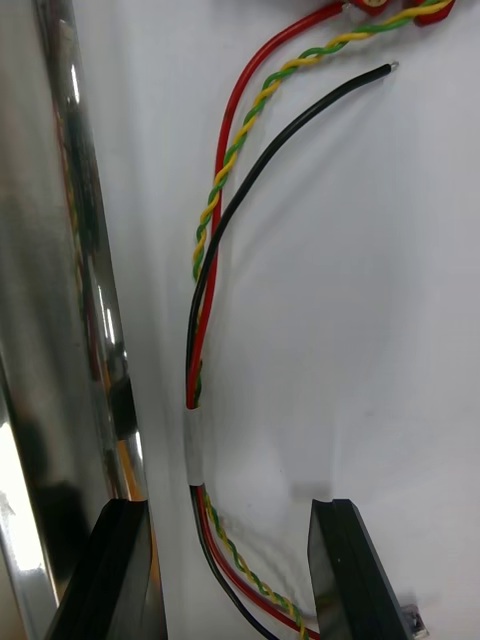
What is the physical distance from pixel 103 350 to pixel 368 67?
8.6cm

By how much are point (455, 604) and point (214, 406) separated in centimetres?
9.8

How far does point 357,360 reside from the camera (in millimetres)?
100

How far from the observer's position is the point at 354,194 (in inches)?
3.47

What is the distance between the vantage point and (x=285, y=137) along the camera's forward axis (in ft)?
0.27

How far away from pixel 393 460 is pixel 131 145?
0.342 feet

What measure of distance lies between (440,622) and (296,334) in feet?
0.35

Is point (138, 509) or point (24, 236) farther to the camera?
point (138, 509)

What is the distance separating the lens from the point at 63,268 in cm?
8.3

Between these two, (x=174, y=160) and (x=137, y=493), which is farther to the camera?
(x=137, y=493)

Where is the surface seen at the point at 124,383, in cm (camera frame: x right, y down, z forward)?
(-2.8, 1.7, 10.4)

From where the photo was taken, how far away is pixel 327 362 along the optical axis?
0.329 ft

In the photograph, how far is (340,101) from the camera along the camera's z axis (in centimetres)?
8.3

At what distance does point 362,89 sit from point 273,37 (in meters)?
0.02

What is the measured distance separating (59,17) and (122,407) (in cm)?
8.8

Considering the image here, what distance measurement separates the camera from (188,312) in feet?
0.32

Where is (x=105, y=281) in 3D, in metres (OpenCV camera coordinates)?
(-0.030, -0.009, 0.095)

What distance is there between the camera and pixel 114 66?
3.30 inches

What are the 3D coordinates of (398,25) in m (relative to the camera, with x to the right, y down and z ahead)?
(0.033, -0.058, 0.076)

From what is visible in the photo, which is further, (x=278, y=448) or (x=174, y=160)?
(x=278, y=448)

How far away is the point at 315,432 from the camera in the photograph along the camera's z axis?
0.349 feet
